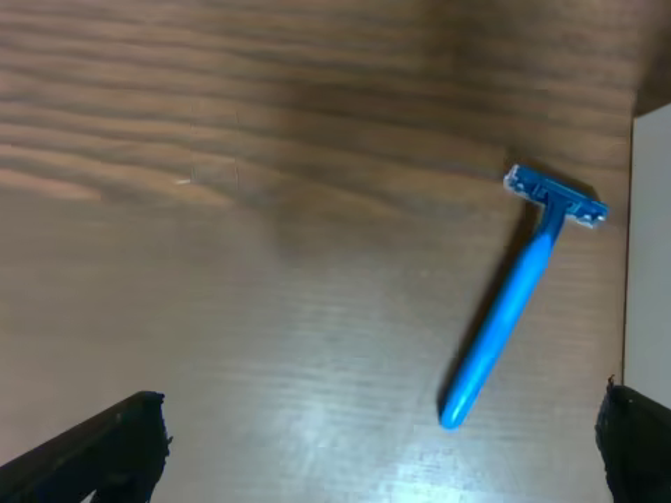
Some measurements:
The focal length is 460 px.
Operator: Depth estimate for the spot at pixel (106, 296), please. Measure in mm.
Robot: roughly 212 millimeters
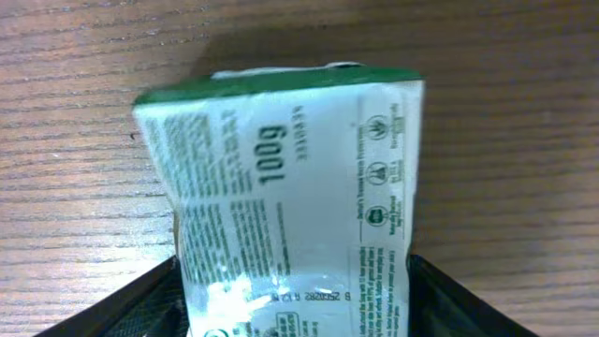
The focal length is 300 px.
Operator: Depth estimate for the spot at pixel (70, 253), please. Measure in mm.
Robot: roughly 97 millimeters
